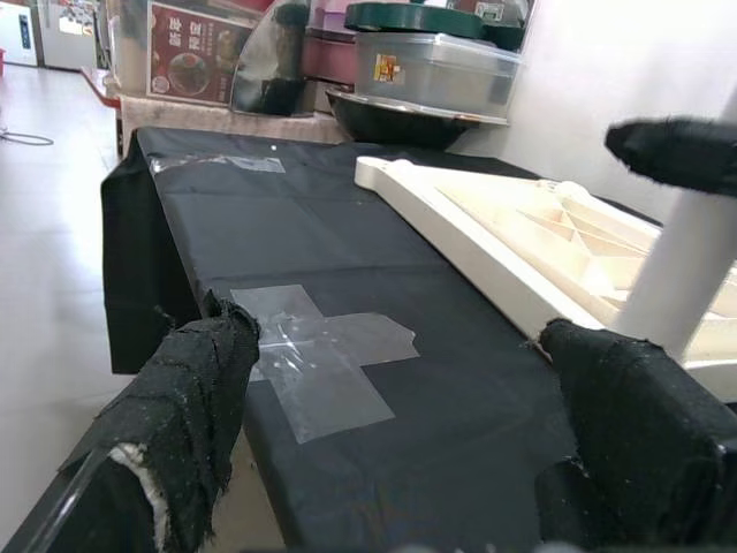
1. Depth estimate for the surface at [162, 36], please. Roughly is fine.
102 centimeters, roughly.
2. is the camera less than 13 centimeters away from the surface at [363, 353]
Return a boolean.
false
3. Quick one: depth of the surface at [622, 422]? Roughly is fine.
It's about 8 centimeters away.
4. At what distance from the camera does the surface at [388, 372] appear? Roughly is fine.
29 centimeters, roughly.
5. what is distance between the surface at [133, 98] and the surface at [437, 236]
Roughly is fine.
Just about 86 centimeters.
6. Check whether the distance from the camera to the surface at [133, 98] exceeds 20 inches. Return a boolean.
true
